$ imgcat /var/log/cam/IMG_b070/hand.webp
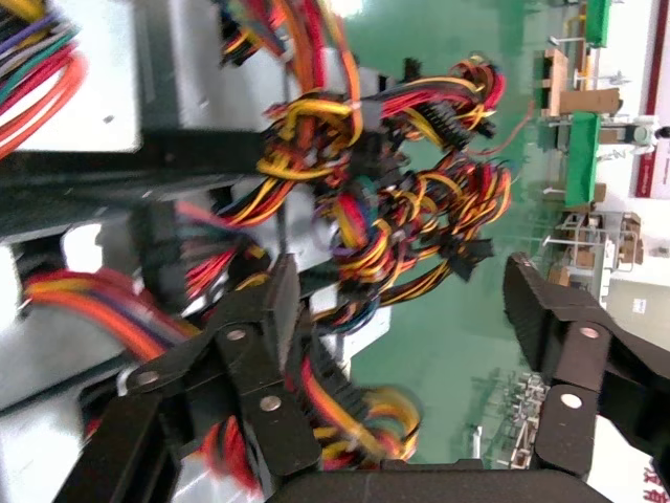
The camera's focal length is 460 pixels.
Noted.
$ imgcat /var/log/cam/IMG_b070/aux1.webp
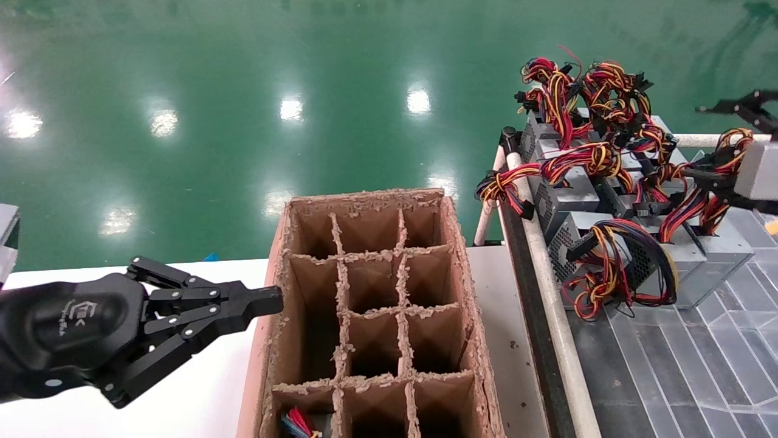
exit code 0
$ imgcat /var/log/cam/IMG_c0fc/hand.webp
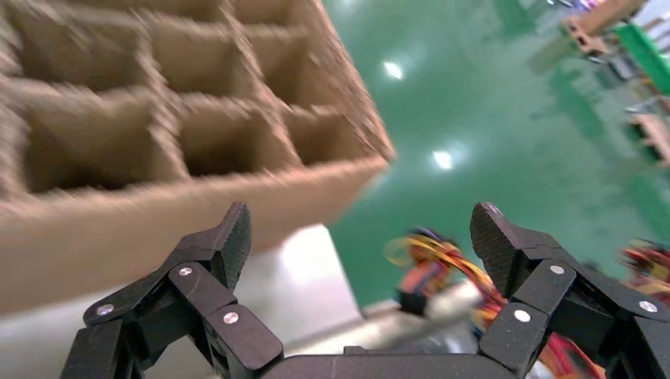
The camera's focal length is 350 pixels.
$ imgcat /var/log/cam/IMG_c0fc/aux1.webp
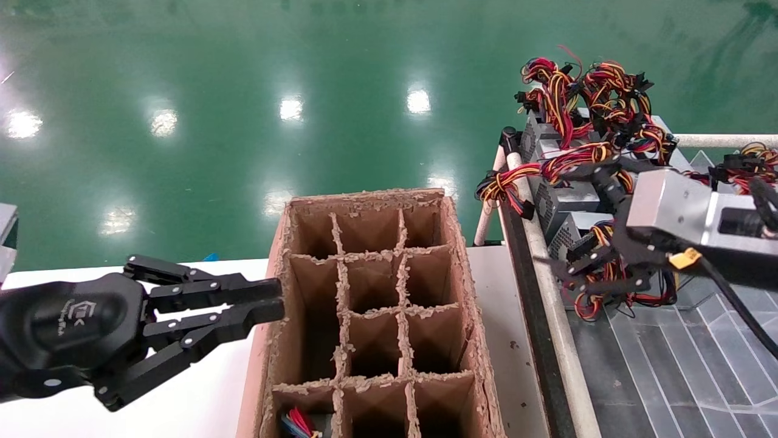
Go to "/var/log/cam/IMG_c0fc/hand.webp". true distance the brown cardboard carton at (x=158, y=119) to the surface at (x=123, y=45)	7.3 cm
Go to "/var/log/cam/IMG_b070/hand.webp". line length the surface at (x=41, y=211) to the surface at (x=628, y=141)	629.1 cm
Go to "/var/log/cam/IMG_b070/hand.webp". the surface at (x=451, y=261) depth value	34.2 cm
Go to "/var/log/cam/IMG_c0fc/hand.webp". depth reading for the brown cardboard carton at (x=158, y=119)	27.0 cm
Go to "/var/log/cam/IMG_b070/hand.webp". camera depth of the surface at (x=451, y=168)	35.5 cm
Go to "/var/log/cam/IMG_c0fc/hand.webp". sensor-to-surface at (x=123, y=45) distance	28.0 cm
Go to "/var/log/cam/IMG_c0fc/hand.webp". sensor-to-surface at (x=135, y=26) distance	27.1 cm
